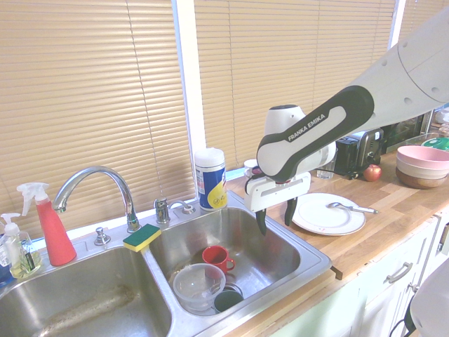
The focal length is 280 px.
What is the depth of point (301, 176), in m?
0.726
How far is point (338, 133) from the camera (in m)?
0.438
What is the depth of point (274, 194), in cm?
71.6
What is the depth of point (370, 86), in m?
0.405
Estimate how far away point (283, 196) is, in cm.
73.4
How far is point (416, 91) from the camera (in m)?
0.374
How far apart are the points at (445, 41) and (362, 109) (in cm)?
11.8
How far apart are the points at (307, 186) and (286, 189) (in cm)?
7.6
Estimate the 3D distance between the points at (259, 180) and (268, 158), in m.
0.156
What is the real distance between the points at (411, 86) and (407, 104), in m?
0.028
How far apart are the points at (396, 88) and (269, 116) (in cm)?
29.5
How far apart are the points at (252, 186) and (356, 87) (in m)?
0.339
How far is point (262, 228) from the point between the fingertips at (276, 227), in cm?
5.4
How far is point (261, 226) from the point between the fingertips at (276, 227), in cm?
5.6
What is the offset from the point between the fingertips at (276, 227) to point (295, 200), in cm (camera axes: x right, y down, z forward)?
5.2, -8.1, -1.7
